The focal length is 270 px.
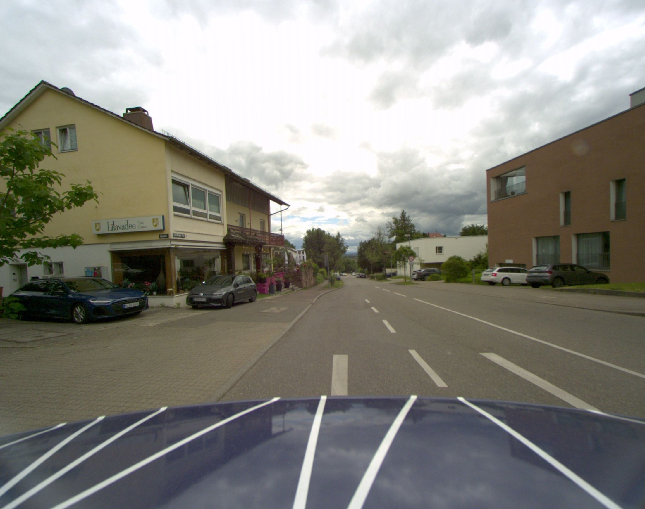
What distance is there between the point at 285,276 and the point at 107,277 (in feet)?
42.0

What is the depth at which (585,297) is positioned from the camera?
11.9m

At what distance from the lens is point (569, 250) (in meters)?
19.7

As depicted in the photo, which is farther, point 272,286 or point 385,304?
point 272,286

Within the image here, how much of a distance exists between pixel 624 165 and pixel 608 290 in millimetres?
10346

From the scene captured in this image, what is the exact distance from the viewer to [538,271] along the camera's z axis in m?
16.1

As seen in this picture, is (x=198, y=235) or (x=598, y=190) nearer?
(x=198, y=235)

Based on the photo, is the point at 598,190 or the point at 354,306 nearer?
the point at 354,306

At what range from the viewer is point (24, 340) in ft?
21.6

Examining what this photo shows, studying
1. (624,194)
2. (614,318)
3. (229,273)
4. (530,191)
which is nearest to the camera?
(614,318)

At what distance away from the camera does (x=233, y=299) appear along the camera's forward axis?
38.6 feet

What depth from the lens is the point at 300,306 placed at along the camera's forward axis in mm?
12931

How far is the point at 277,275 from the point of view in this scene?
22.7m

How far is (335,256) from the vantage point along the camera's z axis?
3103 cm

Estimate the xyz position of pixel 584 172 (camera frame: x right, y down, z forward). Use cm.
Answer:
(1828, -568, 1866)

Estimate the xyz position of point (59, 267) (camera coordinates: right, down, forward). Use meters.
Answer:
(-12.31, 0.65, 12.53)

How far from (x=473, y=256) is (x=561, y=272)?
120 ft

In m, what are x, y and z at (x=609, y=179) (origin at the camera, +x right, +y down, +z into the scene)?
(18.53, -4.83, 17.24)

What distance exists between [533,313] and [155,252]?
1468 centimetres

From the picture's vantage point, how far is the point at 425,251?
50126mm

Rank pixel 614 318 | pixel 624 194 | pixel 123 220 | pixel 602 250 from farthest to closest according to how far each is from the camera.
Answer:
pixel 602 250
pixel 624 194
pixel 123 220
pixel 614 318

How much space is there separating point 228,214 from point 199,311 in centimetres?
904

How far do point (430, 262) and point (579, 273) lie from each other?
37783 millimetres
